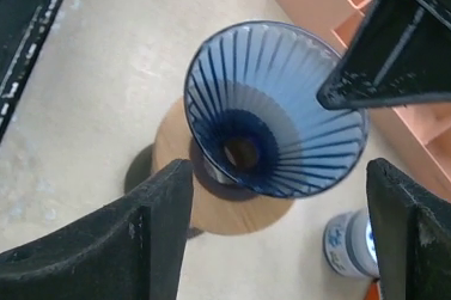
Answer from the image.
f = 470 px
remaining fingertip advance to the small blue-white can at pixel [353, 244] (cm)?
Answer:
roughly 10 cm
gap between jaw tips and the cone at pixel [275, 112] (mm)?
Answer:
roughly 129 mm
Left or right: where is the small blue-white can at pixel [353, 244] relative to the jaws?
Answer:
right
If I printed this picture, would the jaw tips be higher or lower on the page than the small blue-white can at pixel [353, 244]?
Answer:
higher
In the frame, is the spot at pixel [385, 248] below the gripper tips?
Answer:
yes
